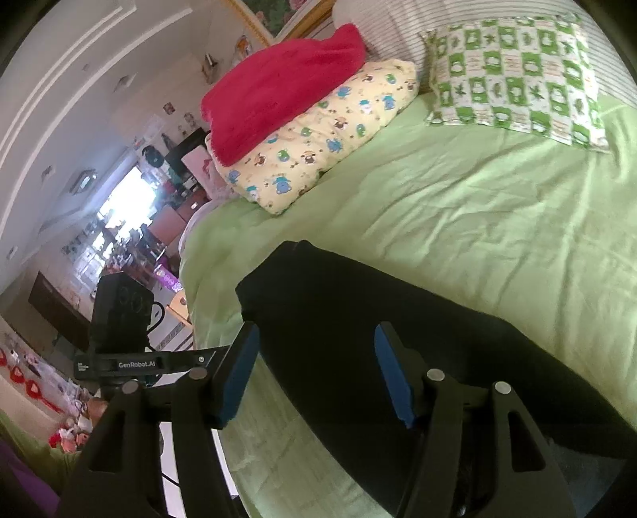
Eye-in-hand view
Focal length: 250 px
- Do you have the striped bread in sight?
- No
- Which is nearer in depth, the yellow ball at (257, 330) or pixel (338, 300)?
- Not found
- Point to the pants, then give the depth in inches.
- (358, 318), 8.0 inches
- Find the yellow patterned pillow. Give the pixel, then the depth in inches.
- (318, 139), 17.5 inches
